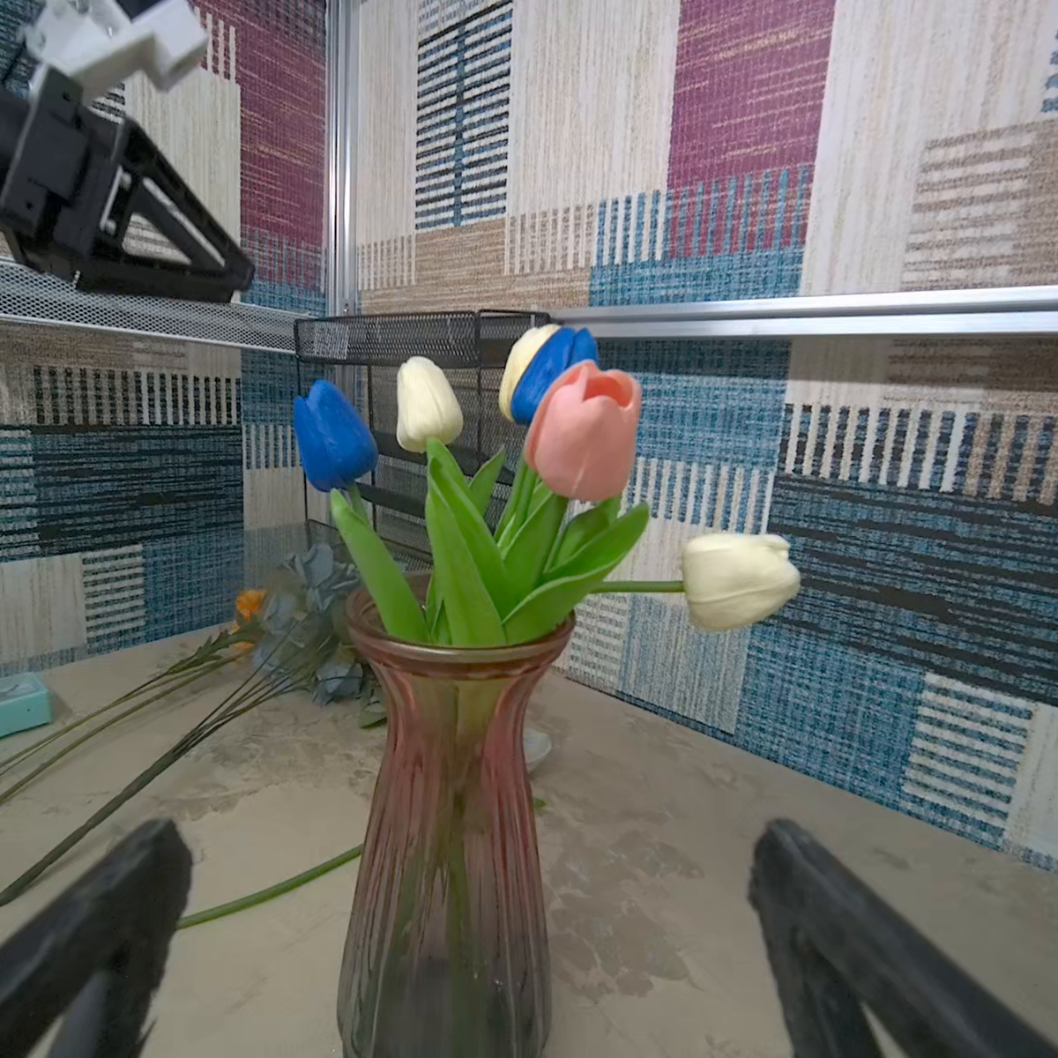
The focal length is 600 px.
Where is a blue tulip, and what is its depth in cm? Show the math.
Position in the image: (339, 450)
Edges: (300, 398), (356, 479)
Size in the image = sqrt((356 - 300)**2 + (479 - 398)**2) = 98 px
Real size ~ 4.1 cm
Distance = focal length * real size / size in the image = 600 * 4.1 / 98 = 25.1 cm
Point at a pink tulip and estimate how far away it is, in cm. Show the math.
Position in the image: (580, 443)
Edges: (535, 417), (635, 446)
Size in the image = sqrt((635 - 535)**2 + (446 - 417)**2) = 104 px
Real size ~ 3.1 cm
Distance = focal length * real size / size in the image = 600 * 3.1 / 104 = 17.9 cm
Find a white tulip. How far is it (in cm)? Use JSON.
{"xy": [739, 575], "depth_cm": 22.3}
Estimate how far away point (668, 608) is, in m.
0.655
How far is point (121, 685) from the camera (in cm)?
62.5
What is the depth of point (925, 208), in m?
0.470
